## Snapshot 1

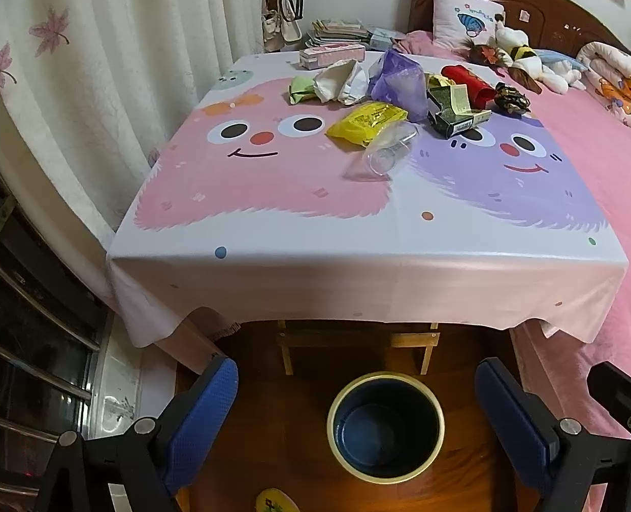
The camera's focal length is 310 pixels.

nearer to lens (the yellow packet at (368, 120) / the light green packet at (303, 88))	the yellow packet
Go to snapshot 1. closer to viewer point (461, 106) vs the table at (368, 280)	the table at (368, 280)
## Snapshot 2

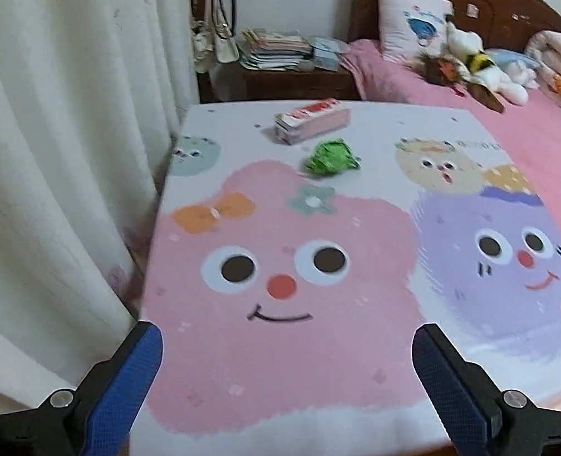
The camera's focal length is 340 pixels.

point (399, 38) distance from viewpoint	48.5 in
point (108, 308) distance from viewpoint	15.5 in
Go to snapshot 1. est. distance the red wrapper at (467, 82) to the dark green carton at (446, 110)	4.7 in
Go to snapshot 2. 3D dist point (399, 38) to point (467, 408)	59.2 in
